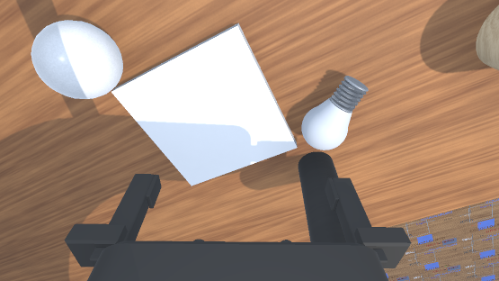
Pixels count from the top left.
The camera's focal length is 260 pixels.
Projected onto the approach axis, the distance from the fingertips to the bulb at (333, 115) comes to 1 in.
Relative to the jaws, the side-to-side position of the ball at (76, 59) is 3 in left.
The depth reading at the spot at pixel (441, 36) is 6 in.
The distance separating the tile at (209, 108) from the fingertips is 2 in.
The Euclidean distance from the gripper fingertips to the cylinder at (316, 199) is 2 in.
